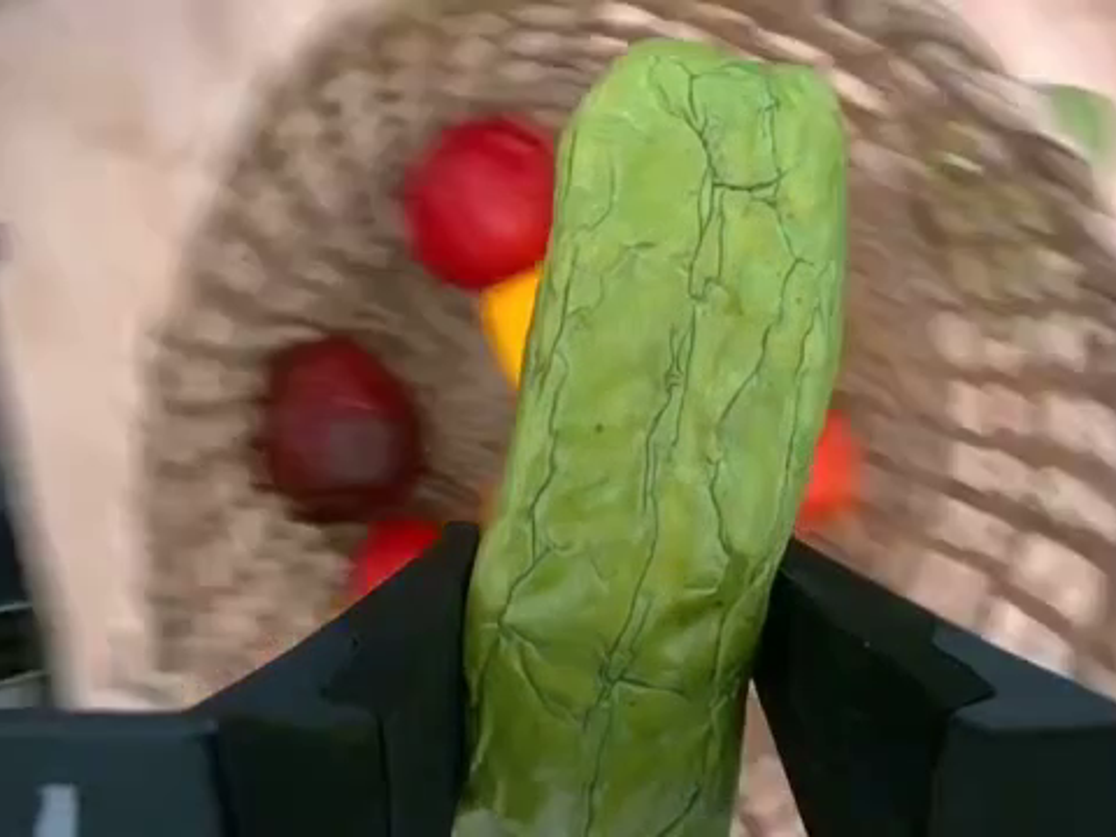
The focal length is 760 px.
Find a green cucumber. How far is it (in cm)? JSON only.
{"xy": [684, 340], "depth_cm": 8.1}
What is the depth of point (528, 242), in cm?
32.3
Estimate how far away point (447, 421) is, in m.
0.388
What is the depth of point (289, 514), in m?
0.356
